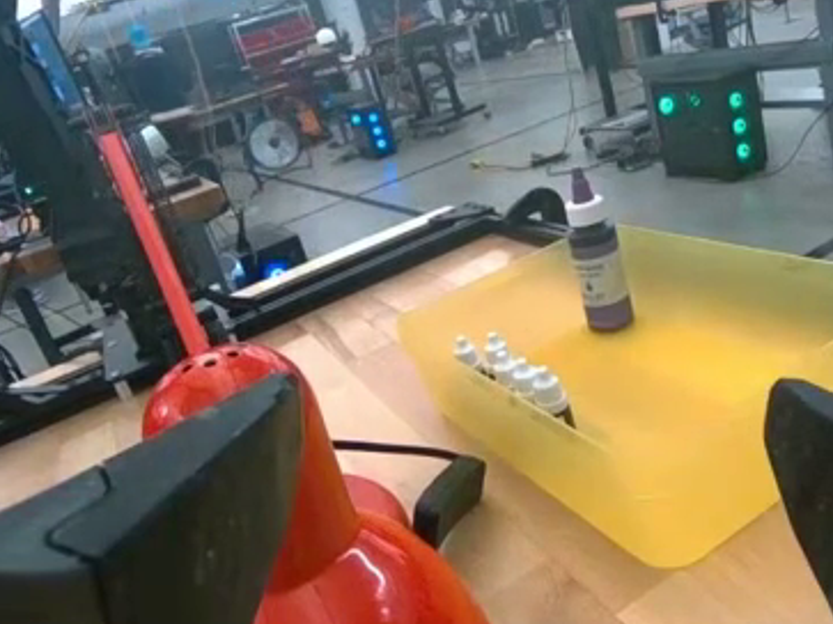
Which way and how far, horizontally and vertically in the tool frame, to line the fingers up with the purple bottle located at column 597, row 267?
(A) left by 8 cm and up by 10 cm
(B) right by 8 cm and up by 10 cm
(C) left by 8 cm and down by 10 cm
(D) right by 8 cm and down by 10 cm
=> (D) right by 8 cm and down by 10 cm
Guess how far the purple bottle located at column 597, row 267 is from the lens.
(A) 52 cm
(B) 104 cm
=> (A) 52 cm
